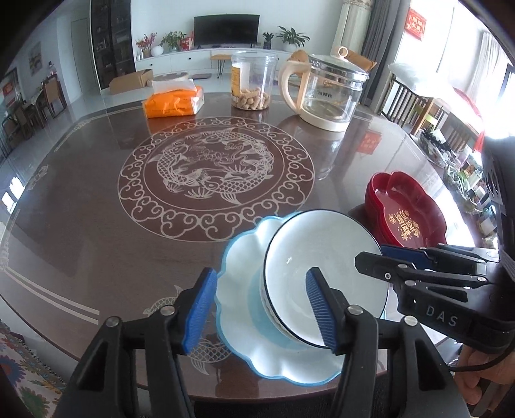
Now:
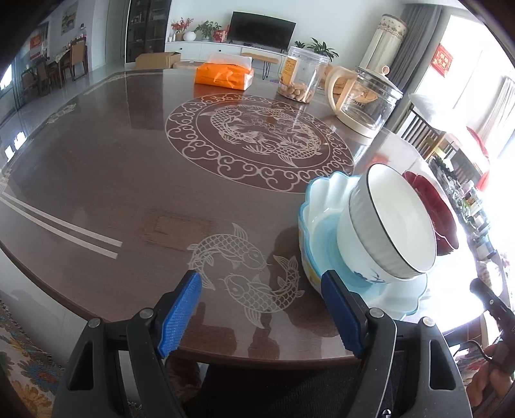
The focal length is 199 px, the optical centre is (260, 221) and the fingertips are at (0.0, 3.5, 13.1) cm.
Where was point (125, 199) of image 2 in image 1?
[93, 271]
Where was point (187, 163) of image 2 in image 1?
[135, 227]
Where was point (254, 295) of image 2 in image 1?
[197, 348]
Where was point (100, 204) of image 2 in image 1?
[78, 278]
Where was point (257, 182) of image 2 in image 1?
[197, 235]
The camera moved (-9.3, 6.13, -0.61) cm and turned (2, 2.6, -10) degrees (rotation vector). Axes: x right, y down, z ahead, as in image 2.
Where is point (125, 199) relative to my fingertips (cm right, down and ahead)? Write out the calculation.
In image 1: (93, 271)
Lens distortion: too large to triangulate
Estimated depth: about 19.0 cm
Right of the camera: about -15.7 cm
Down from the camera: about -2.6 cm
From the fingertips = (right, down, depth) - fingertips = (-15.7, -2.6, 19.0) - (0.0, 3.5, 13.1) = (-15.7, -6.1, 5.9) cm
Between the fingers? no
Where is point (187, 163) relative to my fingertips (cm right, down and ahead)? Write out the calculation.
In image 1: (135, 227)
Lens distortion: too large to triangulate
Estimated depth: about 24.2 cm
Right of the camera: about -9.7 cm
Down from the camera: about -7.7 cm
From the fingertips = (right, down, depth) - fingertips = (-9.7, -7.7, 24.2) - (0.0, 3.5, 13.1) = (-9.7, -11.2, 11.1) cm
Between the fingers? no
